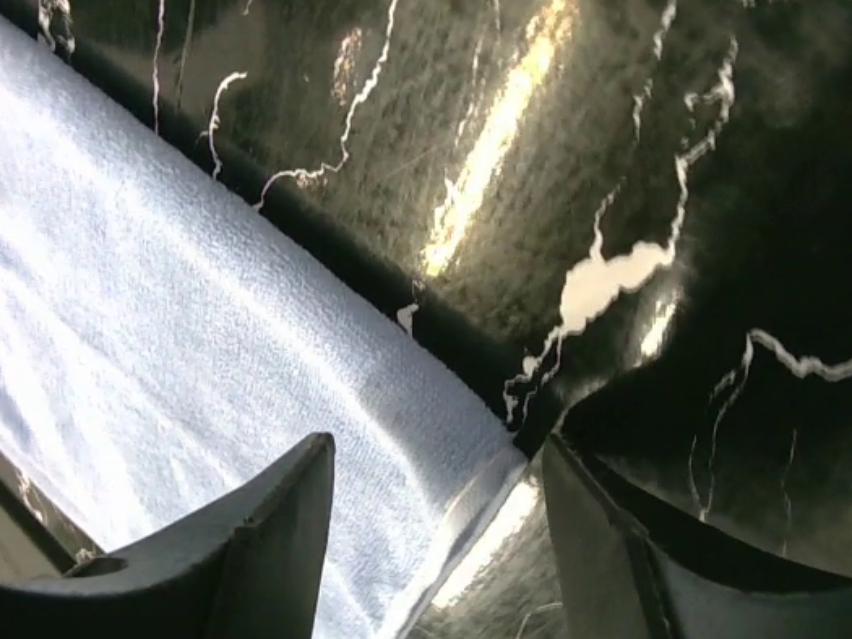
Operator: What's the remaining forward stroke to the cloth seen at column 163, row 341?
[a] 139 mm [b] 64 mm [c] 662 mm [d] 304 mm
Robot: [b]
Operator: How much lateral travel brings the tool tip in line with the cloth?
[a] 94 mm left [b] 94 mm right
Robot: [a]
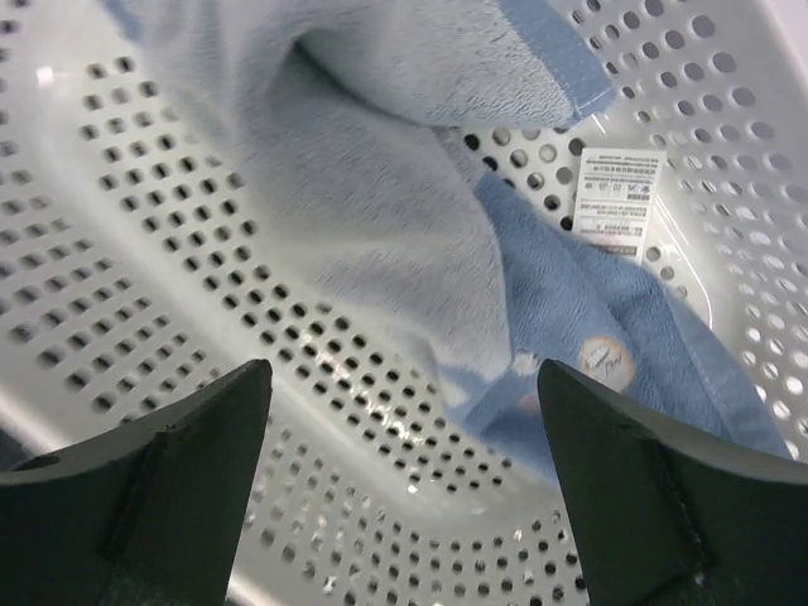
Operator: What's the remaining forward stroke to the small white label seen at column 619, row 179?
[a] 22 mm [b] 11 mm [c] 84 mm [d] 43 mm
Robot: [c]
Operator: How much lateral travel brings the tool tip in line with the towel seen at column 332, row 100?
[a] 22 mm right [b] 22 mm left
Robot: [b]
